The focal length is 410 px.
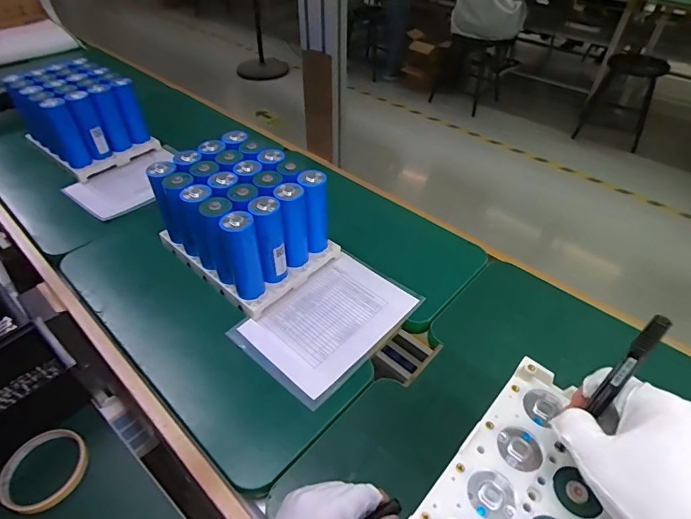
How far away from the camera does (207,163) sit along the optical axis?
0.59 m

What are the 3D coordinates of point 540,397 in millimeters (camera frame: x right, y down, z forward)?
(157, 112, 335)

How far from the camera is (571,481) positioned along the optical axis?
28.9cm

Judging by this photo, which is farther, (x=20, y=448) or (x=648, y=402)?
(x=20, y=448)

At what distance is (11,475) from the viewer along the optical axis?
18.39 inches

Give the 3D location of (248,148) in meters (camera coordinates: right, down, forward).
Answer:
(-0.146, -0.167, 0.620)

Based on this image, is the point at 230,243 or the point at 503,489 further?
the point at 230,243

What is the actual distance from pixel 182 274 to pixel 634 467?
0.59 metres

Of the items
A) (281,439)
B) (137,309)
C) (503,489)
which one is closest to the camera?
(503,489)

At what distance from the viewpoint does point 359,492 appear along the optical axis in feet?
1.18

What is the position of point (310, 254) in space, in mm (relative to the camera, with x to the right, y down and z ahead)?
(-54, -8, 627)

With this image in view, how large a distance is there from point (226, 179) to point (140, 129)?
1.370ft

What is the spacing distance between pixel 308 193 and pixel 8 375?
454mm

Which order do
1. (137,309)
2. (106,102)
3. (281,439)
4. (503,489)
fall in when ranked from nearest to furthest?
(503,489), (281,439), (137,309), (106,102)

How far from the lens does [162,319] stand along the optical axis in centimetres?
58.2

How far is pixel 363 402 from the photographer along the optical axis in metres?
0.49

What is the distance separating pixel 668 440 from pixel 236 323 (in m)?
0.47

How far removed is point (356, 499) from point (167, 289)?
0.42m

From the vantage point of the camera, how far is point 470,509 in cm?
27.7

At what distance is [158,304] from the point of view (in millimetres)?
603

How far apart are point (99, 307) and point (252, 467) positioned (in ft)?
1.08

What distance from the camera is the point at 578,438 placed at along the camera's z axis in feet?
0.83
